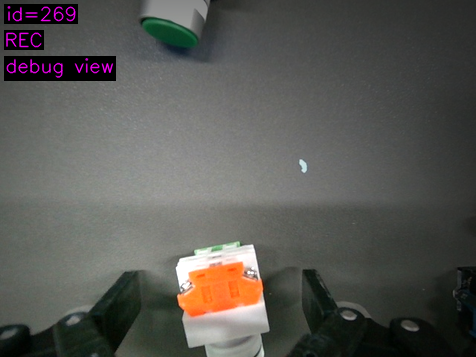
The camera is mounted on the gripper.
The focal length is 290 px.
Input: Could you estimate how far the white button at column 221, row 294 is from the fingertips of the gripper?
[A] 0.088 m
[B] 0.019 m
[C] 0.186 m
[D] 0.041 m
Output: [D] 0.041 m
